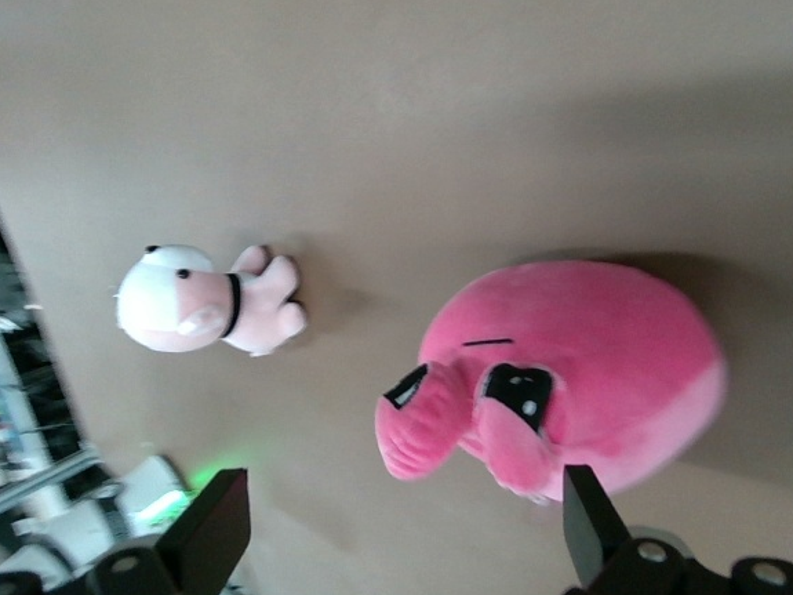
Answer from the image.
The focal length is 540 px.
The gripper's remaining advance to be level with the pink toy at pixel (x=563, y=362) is 10.0 centimeters.
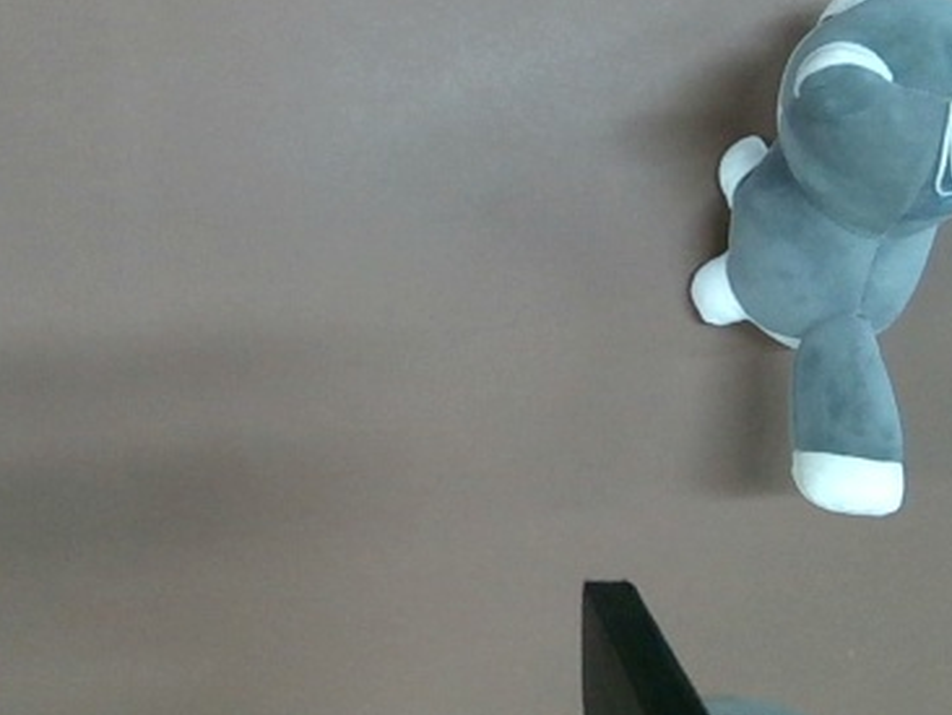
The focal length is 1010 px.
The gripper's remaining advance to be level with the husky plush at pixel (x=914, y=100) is 29.8 centimeters.
